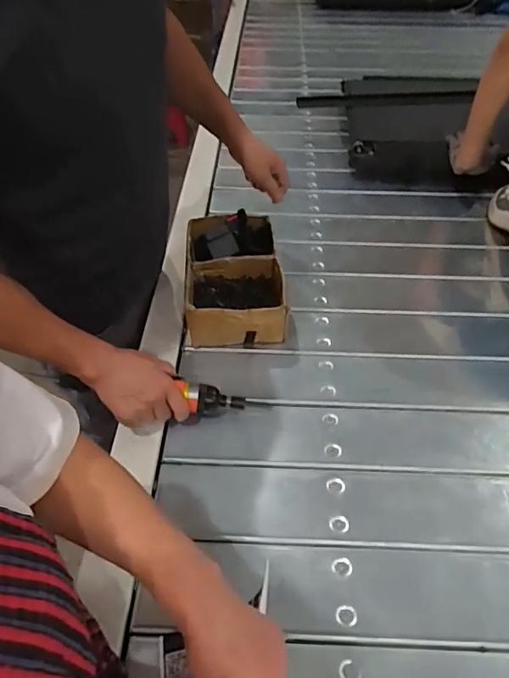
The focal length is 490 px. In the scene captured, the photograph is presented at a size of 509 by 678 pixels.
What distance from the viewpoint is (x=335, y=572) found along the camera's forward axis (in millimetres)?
561

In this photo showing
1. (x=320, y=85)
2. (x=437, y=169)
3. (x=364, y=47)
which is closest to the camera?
(x=437, y=169)

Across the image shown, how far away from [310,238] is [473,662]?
0.76 m

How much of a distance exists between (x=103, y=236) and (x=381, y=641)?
60.5cm

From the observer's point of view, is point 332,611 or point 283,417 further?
point 283,417

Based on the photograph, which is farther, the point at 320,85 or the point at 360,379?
the point at 320,85

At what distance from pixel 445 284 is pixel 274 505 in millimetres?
567

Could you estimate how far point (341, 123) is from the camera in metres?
1.44

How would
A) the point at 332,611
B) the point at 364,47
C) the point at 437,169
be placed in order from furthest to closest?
1. the point at 364,47
2. the point at 437,169
3. the point at 332,611

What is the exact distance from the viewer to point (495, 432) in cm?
69.4

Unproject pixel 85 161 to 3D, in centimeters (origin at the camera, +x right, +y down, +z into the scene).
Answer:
(-20.5, -21.5, 59.4)

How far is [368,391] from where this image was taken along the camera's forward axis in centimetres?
74.2

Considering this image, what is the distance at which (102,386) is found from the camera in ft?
2.04

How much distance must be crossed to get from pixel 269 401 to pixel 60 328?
306mm

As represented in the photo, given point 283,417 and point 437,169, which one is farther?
point 437,169

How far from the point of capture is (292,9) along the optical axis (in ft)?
6.88

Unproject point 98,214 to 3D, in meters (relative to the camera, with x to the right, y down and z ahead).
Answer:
(-0.211, -0.168, 0.667)

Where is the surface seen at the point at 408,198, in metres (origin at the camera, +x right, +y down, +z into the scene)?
(0.362, -0.330, 1.155)

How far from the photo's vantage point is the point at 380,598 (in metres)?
0.54

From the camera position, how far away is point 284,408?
717 mm

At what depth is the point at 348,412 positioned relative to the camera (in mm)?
720

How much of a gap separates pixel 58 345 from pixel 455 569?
0.53m

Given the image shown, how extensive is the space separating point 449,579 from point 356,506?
0.415ft
